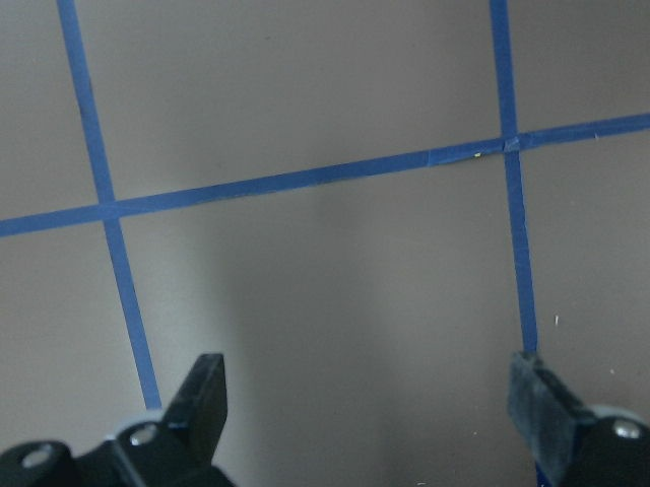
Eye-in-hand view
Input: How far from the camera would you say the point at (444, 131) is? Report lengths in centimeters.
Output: 28.3 centimeters
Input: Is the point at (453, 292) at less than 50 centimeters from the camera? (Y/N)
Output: Y
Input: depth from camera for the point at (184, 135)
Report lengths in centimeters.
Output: 27.8 centimeters
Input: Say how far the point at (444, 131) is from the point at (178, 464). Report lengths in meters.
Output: 0.244 meters
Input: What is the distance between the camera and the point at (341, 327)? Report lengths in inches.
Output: 11.6 inches
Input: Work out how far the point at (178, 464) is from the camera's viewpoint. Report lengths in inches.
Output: 3.3 inches
